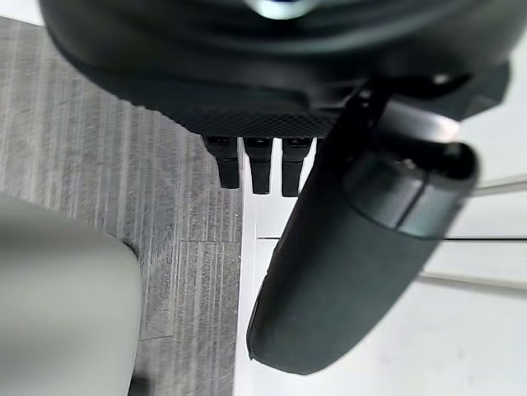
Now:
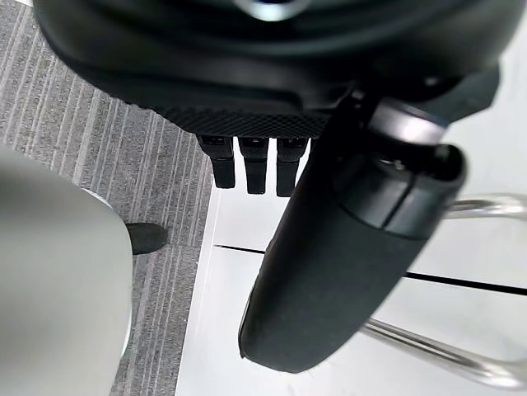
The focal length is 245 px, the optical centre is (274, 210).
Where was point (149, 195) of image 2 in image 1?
[189, 198]
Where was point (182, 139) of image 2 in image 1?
hidden
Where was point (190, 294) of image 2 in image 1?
[237, 286]
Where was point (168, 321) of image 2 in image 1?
[221, 314]
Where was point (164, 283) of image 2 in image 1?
[213, 279]
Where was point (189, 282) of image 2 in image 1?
[235, 276]
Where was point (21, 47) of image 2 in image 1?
[50, 69]
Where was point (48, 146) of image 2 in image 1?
[93, 162]
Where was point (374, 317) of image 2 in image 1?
[478, 275]
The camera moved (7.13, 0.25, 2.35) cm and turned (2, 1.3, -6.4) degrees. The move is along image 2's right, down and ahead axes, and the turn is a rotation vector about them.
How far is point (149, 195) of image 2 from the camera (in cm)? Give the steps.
In image 1: (189, 198)
Lens distortion: small
Without the rotation = (189, 198) rotated by (-2, -1.3, 6.4) degrees = (184, 197)
Parallax in x = 184 - 149 = 35 px
Pixels from centre = 184 - 274 = -90 px
Depth = (focal length · move right - pixels from centre · move ahead) / parallax = (245 · 7.13 - (-90) · 2.35) / 35 = (1746.85 - (-211.5)) / 35 = 1958.35 / 35 = 56.0 cm
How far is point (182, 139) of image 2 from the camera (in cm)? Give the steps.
In image 1: hidden, so can't triangulate
Depth ≈ 60.4 cm
